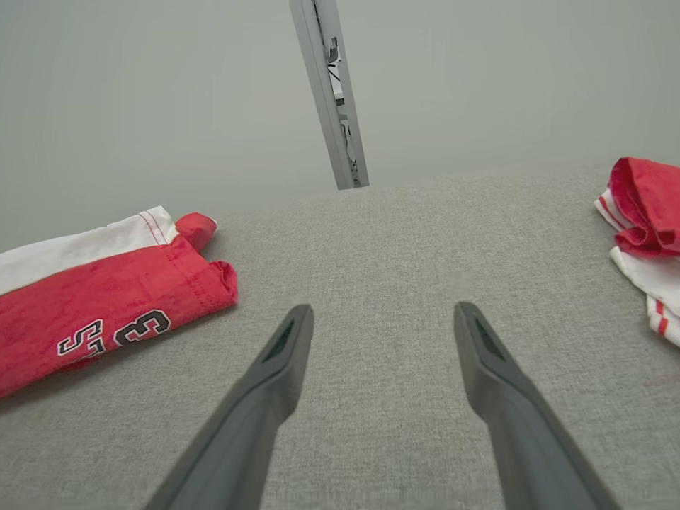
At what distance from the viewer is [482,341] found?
3.32 inches

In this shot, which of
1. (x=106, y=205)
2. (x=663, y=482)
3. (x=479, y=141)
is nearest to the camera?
(x=663, y=482)

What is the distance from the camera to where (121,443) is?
0.617 feet

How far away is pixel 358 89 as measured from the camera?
585 mm

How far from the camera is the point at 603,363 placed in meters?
0.156

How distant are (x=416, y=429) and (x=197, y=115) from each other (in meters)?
0.635

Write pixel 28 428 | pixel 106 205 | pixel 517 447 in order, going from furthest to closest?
pixel 106 205, pixel 28 428, pixel 517 447

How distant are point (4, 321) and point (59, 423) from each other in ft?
0.219

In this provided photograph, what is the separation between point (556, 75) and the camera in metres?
0.515

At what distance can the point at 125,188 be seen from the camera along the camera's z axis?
0.715 metres

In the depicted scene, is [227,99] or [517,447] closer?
[517,447]

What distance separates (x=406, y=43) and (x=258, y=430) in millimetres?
597

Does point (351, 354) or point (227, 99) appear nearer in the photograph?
point (351, 354)

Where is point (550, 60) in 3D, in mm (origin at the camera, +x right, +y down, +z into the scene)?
(327, -304, 504)

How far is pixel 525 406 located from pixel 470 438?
96 mm

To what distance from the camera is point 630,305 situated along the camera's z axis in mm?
177

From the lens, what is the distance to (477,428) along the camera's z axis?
0.147m

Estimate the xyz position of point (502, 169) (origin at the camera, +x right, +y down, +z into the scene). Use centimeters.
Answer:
(17.6, -9.2, 36.1)

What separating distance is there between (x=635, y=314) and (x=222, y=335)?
0.800 ft

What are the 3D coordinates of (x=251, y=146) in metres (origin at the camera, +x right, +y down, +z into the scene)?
(-0.159, -0.195, 0.651)

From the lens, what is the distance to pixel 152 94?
0.612m

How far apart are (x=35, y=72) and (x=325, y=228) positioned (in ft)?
2.064

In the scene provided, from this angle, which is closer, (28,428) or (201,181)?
(28,428)
